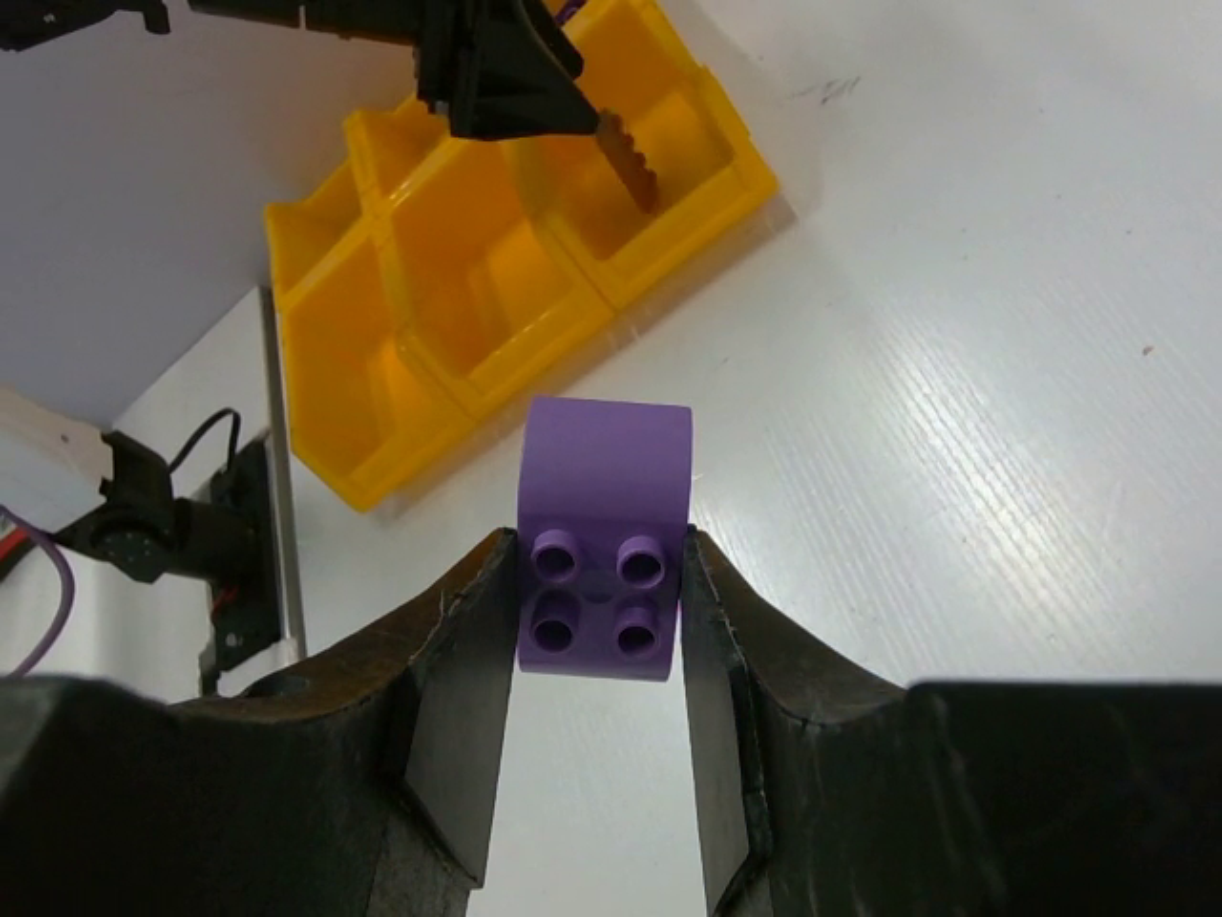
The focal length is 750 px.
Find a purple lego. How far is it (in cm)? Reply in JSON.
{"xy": [602, 575], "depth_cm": 14.3}
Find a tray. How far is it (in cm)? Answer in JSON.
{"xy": [461, 287], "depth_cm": 57.4}
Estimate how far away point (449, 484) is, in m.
0.537
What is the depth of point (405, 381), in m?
0.598
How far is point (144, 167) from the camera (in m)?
0.651
